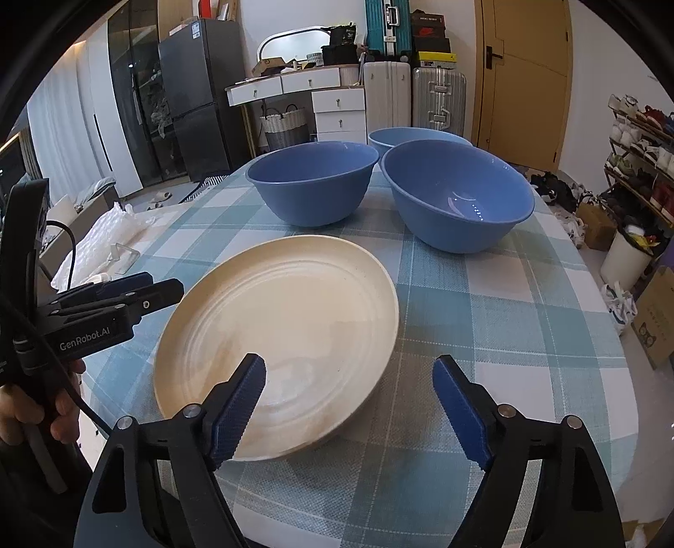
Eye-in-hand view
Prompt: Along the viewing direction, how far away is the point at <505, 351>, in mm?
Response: 189 mm

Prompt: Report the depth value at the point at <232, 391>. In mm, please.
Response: 81 mm

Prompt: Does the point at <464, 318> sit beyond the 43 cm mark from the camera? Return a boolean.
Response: false

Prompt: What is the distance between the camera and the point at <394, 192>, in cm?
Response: 24.9 cm

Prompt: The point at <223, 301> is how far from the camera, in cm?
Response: 25.0 cm

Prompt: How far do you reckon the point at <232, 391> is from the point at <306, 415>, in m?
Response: 0.098 m

